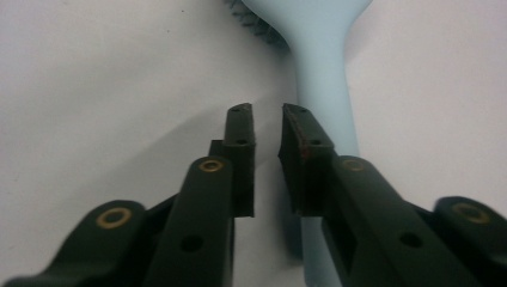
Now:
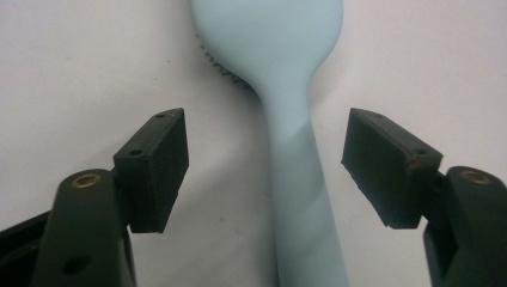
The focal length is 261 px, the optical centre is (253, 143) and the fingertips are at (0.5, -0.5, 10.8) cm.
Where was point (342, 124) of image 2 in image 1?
[370, 86]
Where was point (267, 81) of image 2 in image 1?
[302, 34]
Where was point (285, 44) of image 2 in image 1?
out of view
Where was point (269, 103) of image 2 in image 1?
[303, 61]
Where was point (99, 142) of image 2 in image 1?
[110, 103]
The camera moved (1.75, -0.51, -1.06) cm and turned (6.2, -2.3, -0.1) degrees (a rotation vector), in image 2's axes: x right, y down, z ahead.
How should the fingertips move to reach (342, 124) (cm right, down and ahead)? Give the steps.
Same point in image 1: (370, 86)
Lens distortion: small
Without the rotation = (370, 86) rotated by (-6.2, 2.3, 0.1) degrees = (381, 114)
Parallax in x = 381 − 342 = 39 px
Pixels from centre = 381 − 253 = 128 px
Depth = (focal length × move right − pixels from centre × move ahead) / parallax = (261 × 1.75 − 128 × (-1.06)) / 39 = (456.75 − (-135.68)) / 39 = 592.43 / 39 = 15.2 cm
Right of the camera = (x − centre x) × depth / focal length = (342 − 253) × 15.2 / 261 = 5.2 cm
Down from the camera = (y − centre y) × depth / focal length = (124 − 143) × 15.2 / 261 = -1.1 cm
From the fingertips = (right, down, depth) − fingertips = (5.2, -1.1, 15.2) − (0.5, -0.5, 10.8) = (4.7, -0.6, 4.4) cm
If I closed now, would that point be between the fingertips? no
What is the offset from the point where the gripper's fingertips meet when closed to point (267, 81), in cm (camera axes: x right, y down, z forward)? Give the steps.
Same point in image 1: (302, 34)
Lens distortion: small
Without the rotation = (302, 34) rotated by (-6.2, 2.3, 0.1) degrees = (311, 65)
Parallax in x = 311 − 267 = 44 px
Pixels from centre = 311 − 253 = 58 px
Depth = (focal length × move right − pixels from centre × move ahead) / parallax = (261 × 1.75 − 58 × (-1.06)) / 44 = (456.75 − (-61.48)) / 44 = 518.23 / 44 = 11.8 cm
Right of the camera = (x − centre x) × depth / focal length = (267 − 253) × 11.8 / 261 = 0.6 cm
Down from the camera = (y − centre y) × depth / focal length = (81 − 143) × 11.8 / 261 = -2.8 cm
From the fingertips = (right, down, depth) − fingertips = (0.6, -2.8, 11.8) − (0.5, -0.5, 10.8) = (0.1, -2.3, 1.0) cm
If I closed now, would that point be between the fingertips? no
